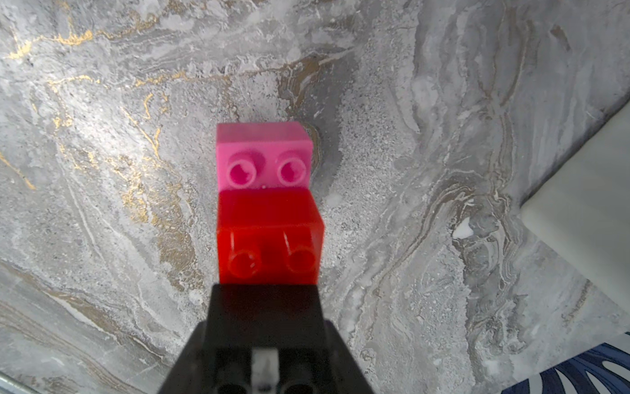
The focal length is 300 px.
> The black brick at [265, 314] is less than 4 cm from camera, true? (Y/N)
N.
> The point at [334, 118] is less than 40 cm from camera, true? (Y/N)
Y.
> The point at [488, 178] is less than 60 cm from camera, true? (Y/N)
Y.
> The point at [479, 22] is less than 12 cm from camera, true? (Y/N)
N.
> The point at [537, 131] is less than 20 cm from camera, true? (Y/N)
N.
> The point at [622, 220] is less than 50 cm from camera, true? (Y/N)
Y.
